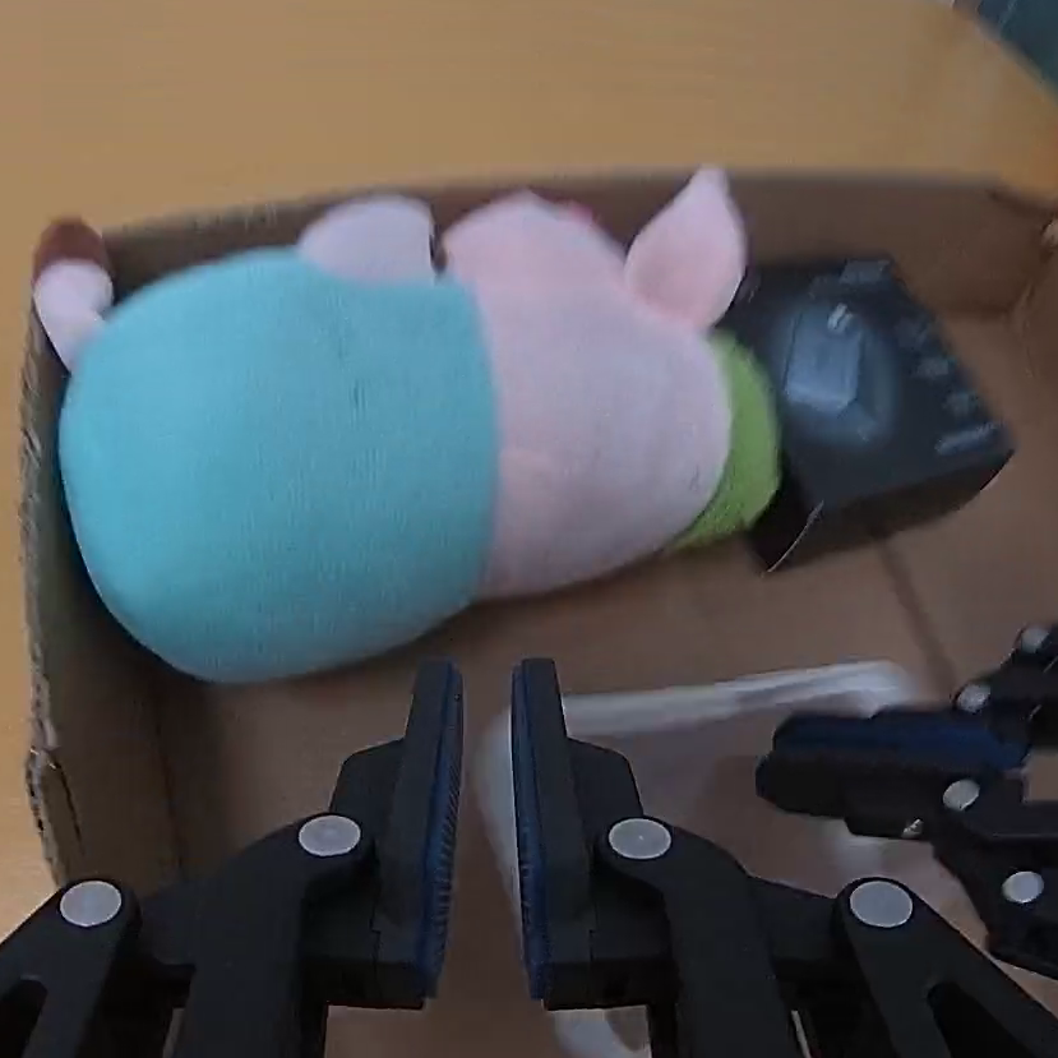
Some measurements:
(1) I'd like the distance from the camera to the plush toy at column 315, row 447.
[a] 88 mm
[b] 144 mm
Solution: b
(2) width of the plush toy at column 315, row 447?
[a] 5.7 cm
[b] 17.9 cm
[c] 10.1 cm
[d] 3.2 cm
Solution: c
